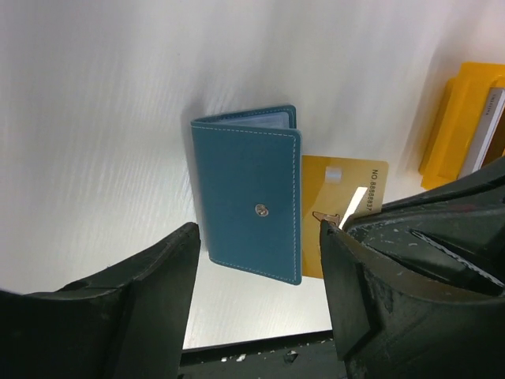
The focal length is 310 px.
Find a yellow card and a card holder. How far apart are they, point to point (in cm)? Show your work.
Yellow card: at (332, 181), depth: about 16.9 cm
Card holder: at (248, 155), depth: about 17.9 cm
Offset across the image: about 4.9 cm
Depth offset = 17.9 - 16.9 = 1.0 cm
Total distance = sqrt(offset across the image^2 + depth offset^2) = sqrt(4.9^2 + 1.0^2) = 5.0 cm
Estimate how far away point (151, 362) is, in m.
0.086
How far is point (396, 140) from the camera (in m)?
0.301
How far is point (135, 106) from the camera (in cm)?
18.4
